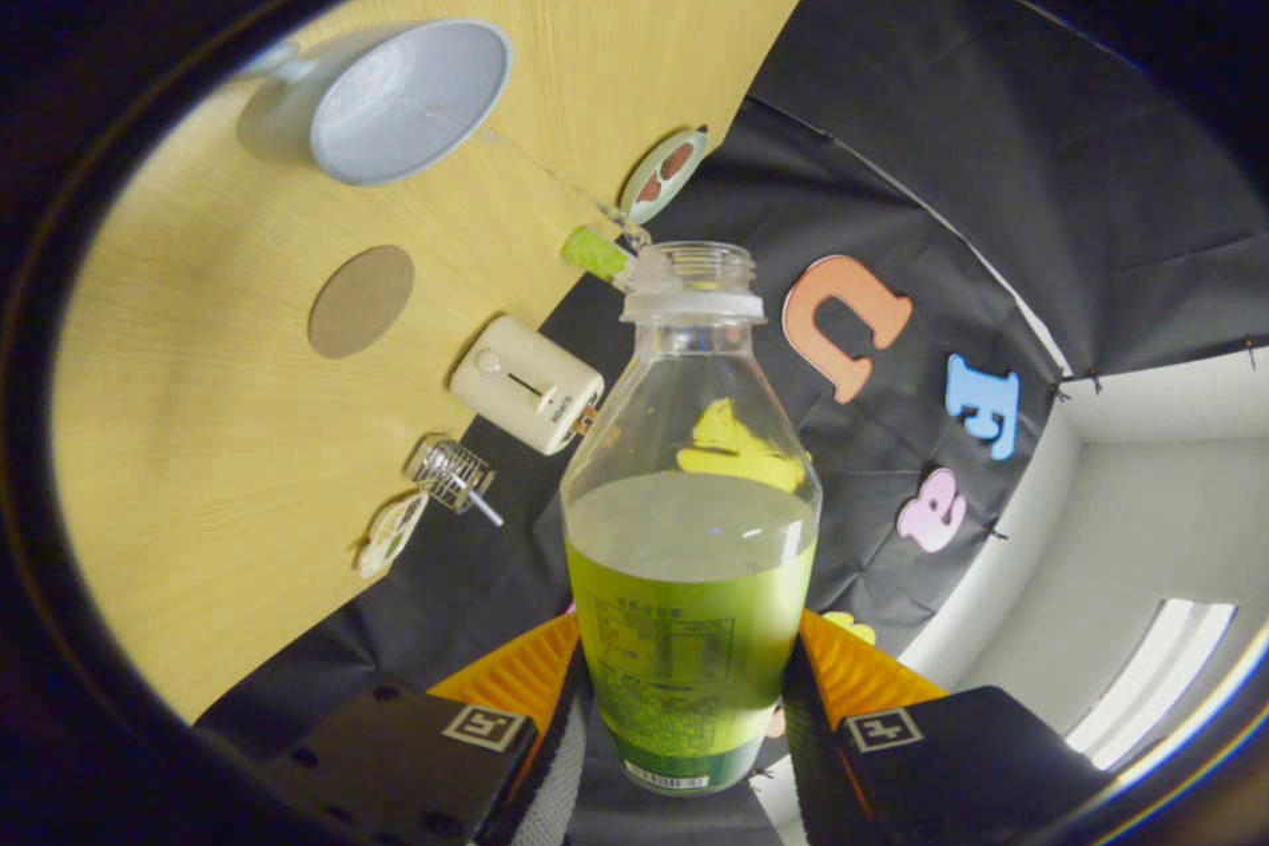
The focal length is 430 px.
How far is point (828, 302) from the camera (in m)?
0.831
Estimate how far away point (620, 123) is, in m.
0.380
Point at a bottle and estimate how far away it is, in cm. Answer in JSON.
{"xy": [691, 484], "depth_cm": 9.3}
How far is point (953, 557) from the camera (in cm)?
104.4
